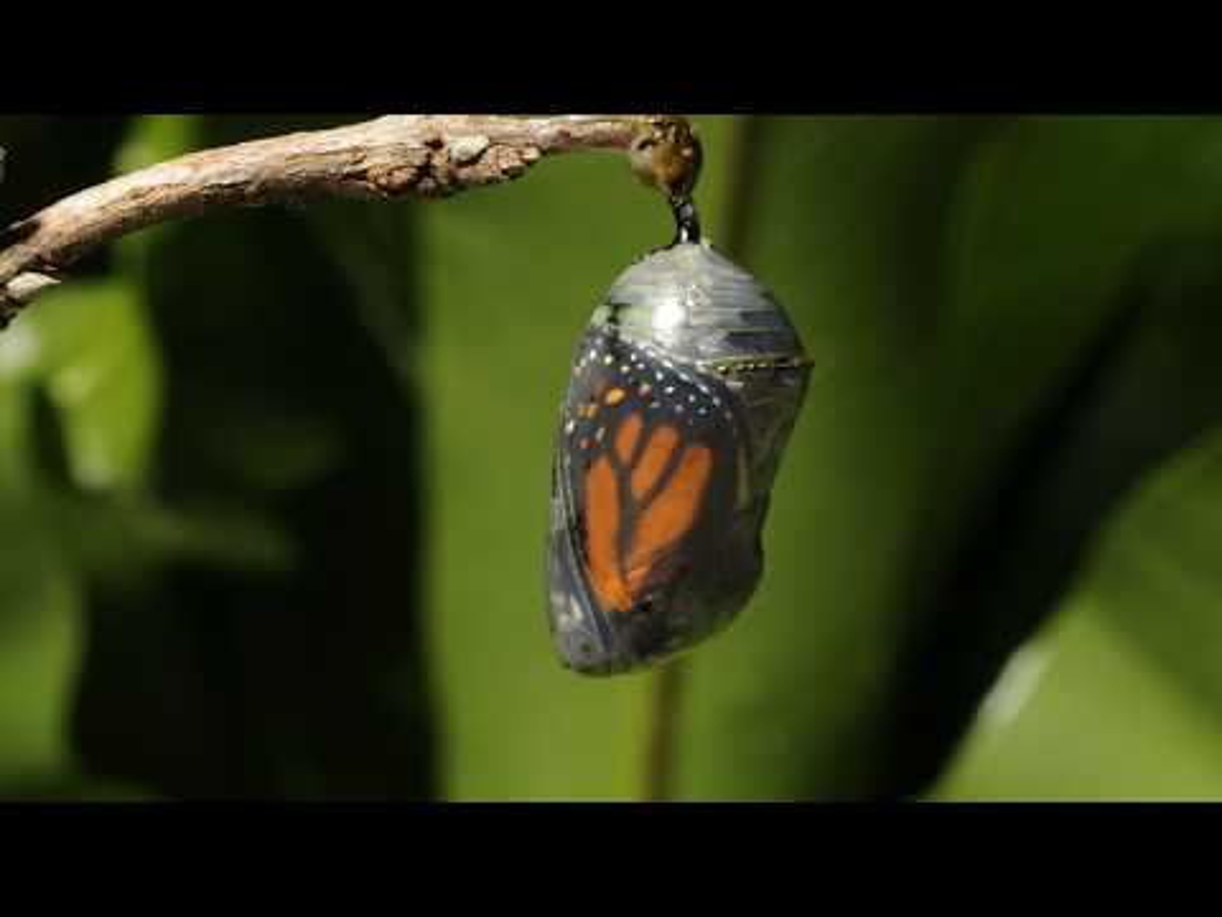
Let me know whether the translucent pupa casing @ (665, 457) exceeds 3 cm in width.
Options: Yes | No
No
